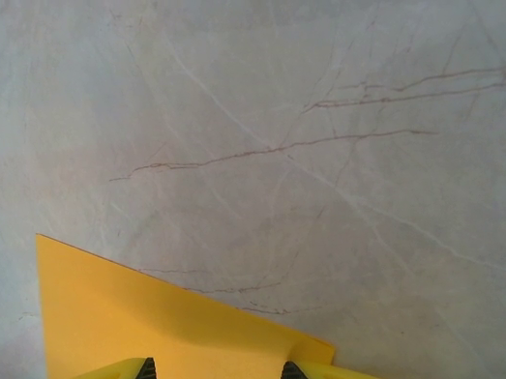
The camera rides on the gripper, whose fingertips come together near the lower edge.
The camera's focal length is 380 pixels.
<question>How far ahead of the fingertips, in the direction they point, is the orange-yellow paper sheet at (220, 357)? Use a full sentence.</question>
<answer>The forward distance from the fingertips along the gripper's pointing direction to the orange-yellow paper sheet is 8 mm.</answer>
